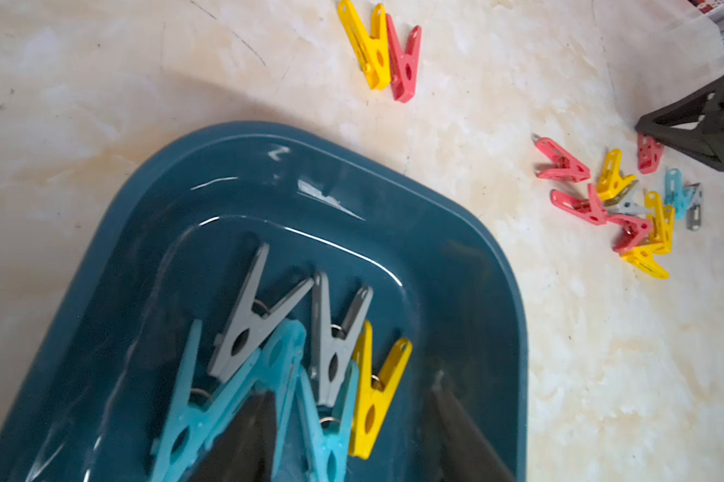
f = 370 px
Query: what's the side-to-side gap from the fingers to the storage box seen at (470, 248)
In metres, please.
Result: 0.055 metres right, approximately.
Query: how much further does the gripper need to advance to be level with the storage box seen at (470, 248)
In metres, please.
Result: Approximately 0.077 metres.
